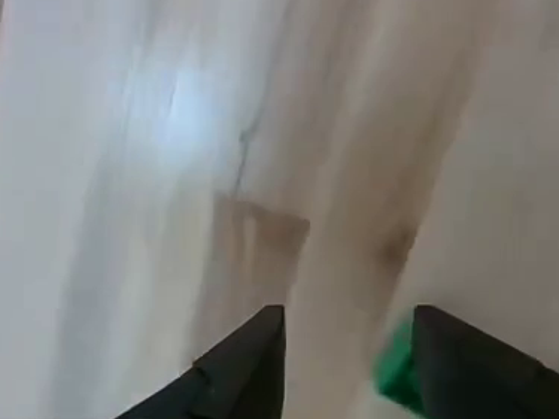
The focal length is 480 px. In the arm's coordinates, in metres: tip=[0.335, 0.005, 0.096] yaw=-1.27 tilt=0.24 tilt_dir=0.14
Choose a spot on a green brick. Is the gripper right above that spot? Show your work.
Green brick: pixel (395, 376)
Spot straight below the gripper: (319, 268)
Offset right in the picture ≈ 0.034 m
Offset up in the picture ≈ -0.047 m
Picture right, in the arm's axes = (cos(yaw), sin(yaw)) = (cos(-1.27), sin(-1.27)) = (0.296, -0.955)
Picture up, in the arm's axes = (-sin(yaw), cos(yaw)) = (0.955, 0.296)
Move = offset right × picture right + offset up × picture up = 0.034 × (0.296, -0.955) + (-0.047) × (0.955, 0.296) = (-0.035, -0.046) m
New position = tip + move = (0.335, 0.005) + (-0.035, -0.046) = (0.300, -0.041) m
Distance to move = √((-0.035)² + (-0.046)²) = 0.058 m
Lined up (within 0.02 m)? 0.058 ≥ 0.02, so no
